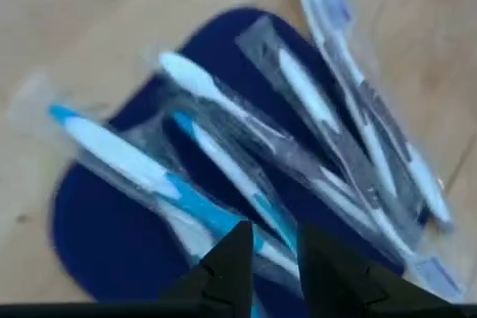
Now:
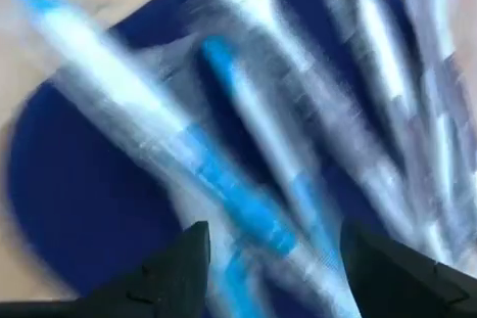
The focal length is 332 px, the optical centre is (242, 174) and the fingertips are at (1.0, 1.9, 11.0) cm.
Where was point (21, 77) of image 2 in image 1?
[50, 159]
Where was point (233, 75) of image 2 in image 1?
[195, 131]
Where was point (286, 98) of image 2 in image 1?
[236, 139]
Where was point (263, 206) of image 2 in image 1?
[232, 217]
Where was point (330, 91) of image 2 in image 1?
[267, 127]
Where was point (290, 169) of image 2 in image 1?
[248, 188]
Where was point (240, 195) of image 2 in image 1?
[213, 212]
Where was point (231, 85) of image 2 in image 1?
[195, 138]
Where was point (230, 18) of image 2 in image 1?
[185, 95]
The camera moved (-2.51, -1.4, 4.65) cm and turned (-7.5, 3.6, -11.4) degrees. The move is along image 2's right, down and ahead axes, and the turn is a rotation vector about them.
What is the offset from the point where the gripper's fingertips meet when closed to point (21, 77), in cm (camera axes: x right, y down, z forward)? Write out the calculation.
Match in image 1: (50, 159)
Lens distortion: small
With the camera's turn undone = (50, 159) rotated by (7.5, -3.6, 11.4) degrees = (28, 71)
Disparity in x = 28 - 21 = 7 px, too small to triangulate
Depth by eye ~ 10.2 cm
Right of the camera = (x - centre x) * depth / focal length = (21 - 242) * 10.2 / 332 = -6.8 cm
Down from the camera = (y - centre y) * depth / focal length = (77 - 174) * 10.2 / 332 = -3.0 cm
Offset = (right, down, depth) - fingertips = (-6.8, -3.0, 10.2) - (1.0, 1.9, 11.0) = (-7.8, -4.9, -0.8) cm
Between the fingers? no
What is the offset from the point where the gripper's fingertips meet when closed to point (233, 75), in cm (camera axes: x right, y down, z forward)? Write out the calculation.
Match in image 1: (195, 131)
Lens distortion: small
With the camera's turn undone = (195, 131) rotated by (7.5, -3.6, 11.4) degrees = (186, 74)
Disparity in x = 186 - 233 = -47 px
Pixels from centre = 186 - 242 = -56 px
Depth = (focal length * move right - pixels from centre * move ahead) / disparity = (332 * (-2.51) - (-56) * 4.65) / (-47) = (-833.32 - (-260.4)) / (-47) = -572.92 / (-47) = 12.2 cm
Right of the camera = (x - centre x) * depth / focal length = (233 - 242) * 12.2 / 332 = -0.3 cm
Down from the camera = (y - centre y) * depth / focal length = (75 - 174) * 12.2 / 332 = -3.6 cm
Offset = (right, down, depth) - fingertips = (-0.3, -3.6, 12.2) - (1.0, 1.9, 11.0) = (-1.3, -5.5, 1.2) cm
Between the fingers? no
